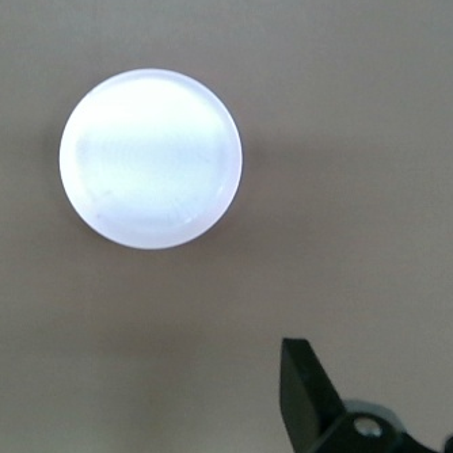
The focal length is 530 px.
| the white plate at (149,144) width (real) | 18.4 centimetres |
